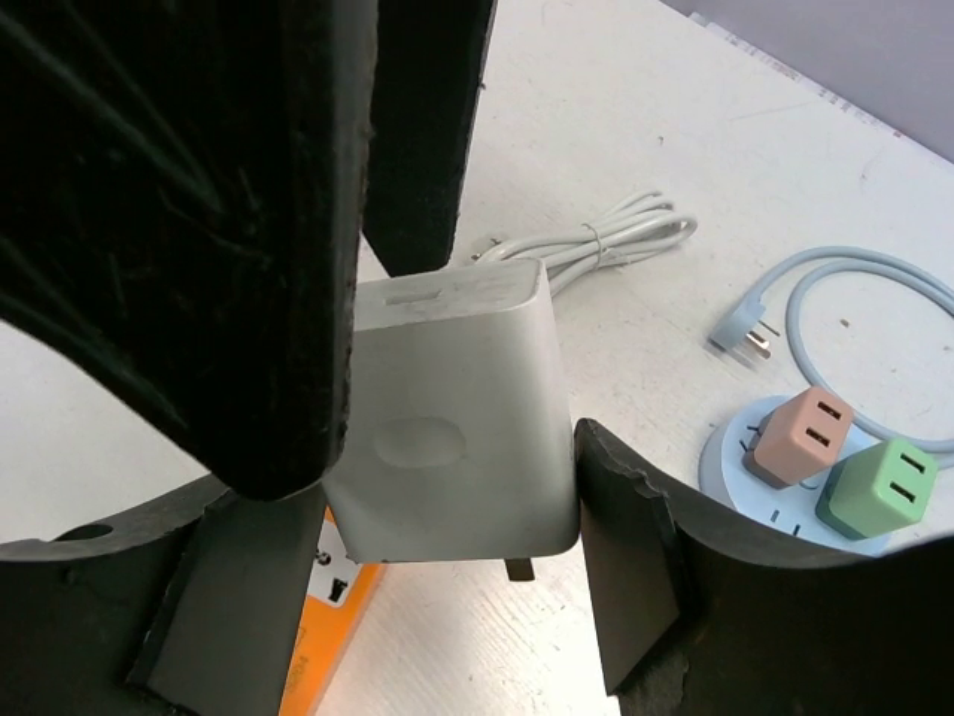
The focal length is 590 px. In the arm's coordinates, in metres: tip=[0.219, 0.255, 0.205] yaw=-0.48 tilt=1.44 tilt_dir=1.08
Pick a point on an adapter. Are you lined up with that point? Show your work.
Adapter: at (455, 466)
Where the gripper would land if lowered straight down: (452, 431)
Error right in the image: about 0.000 m
Error up in the image: about -0.021 m
Image right, in the arm's axes = (cos(yaw), sin(yaw)) = (cos(-0.48), sin(-0.48)) = (0.887, -0.462)
Image up, in the arm's axes = (-sin(yaw), cos(yaw)) = (0.462, 0.887)
Move = error right * image right + error up * image up = 0.000 * (0.887, -0.462) + (-0.021) * (0.462, 0.887) = (-0.010, -0.019) m
New position = tip + move = (0.219, 0.255) + (-0.010, -0.019) = (0.209, 0.236) m
Length of the move = sqrt((-0.010)^2 + (-0.019)^2) = 0.021 m
Lined up (within 0.02 m)? 0.021 >= 0.02, so no
